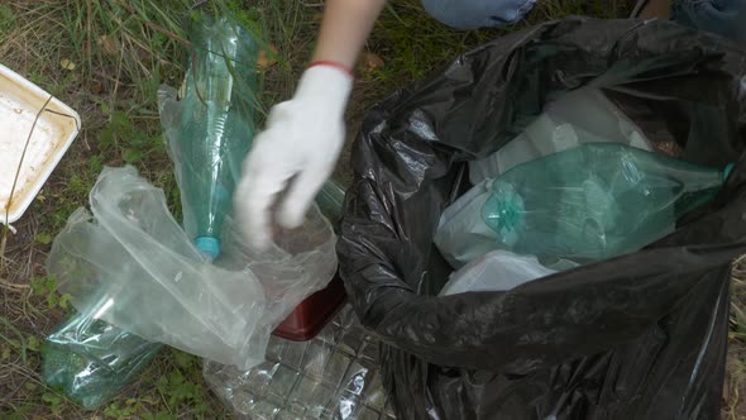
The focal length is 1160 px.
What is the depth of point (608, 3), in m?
1.436
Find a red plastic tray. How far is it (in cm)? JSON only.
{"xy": [312, 313], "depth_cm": 130.4}
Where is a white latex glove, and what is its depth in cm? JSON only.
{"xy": [293, 154], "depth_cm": 114.8}
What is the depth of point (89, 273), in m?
1.343
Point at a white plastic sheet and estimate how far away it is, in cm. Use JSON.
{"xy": [182, 276], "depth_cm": 124.9}
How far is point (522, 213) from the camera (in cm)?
125.7
